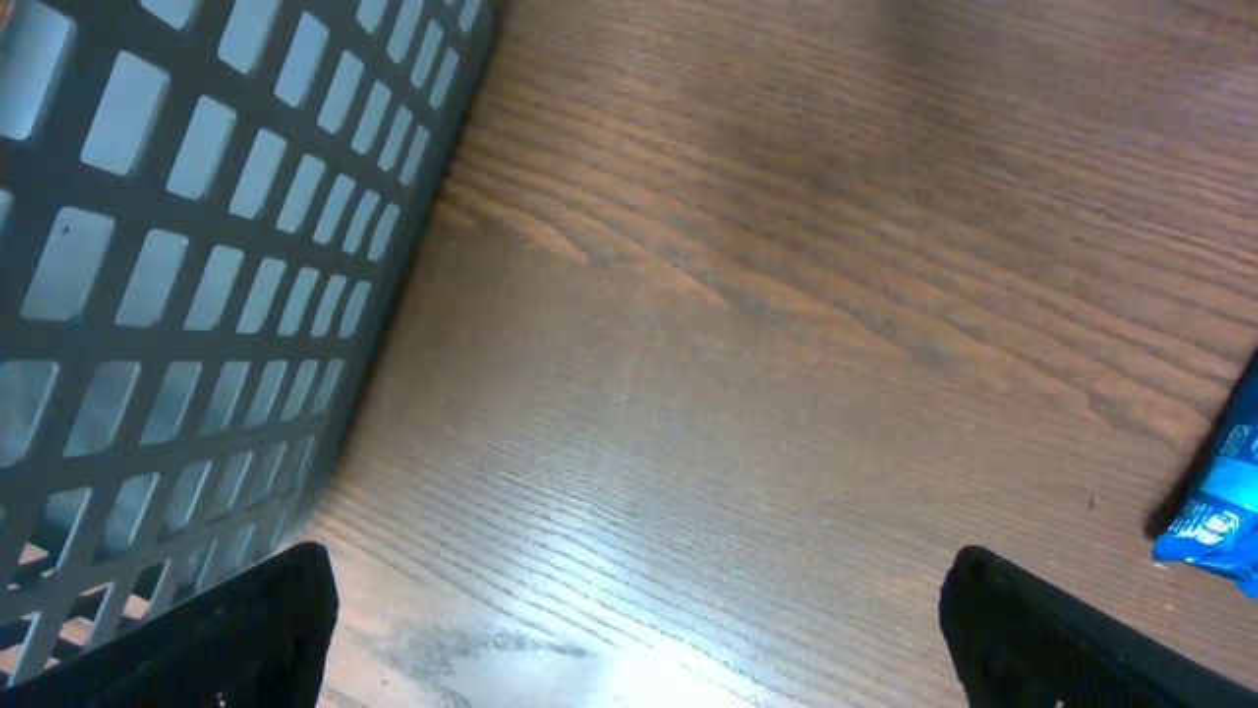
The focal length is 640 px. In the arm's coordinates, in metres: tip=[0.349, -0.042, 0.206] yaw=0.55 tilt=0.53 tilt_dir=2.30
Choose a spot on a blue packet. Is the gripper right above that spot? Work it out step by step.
Blue packet: pixel (1207, 539)
Spot straight below the gripper: (676, 453)
Error right in the image ≈ 0.225 m
Error up in the image ≈ -0.030 m
Image right, in the arm's axes = (cos(yaw), sin(yaw)) = (cos(0.55), sin(0.55)) = (0.853, 0.523)
Image up, in the arm's axes = (-sin(yaw), cos(yaw)) = (-0.523, 0.853)
Move = error right × image right + error up × image up = 0.225 × (0.853, 0.523) + (-0.030) × (-0.523, 0.853) = (0.208, 0.092) m
New position = tip + move = (0.349, -0.042) + (0.208, 0.092) = (0.557, 0.050) m
Distance to move = √(0.208² + 0.092²) = 0.227 m
Lined up (within 0.02 m)? 0.227 ≥ 0.02, so no
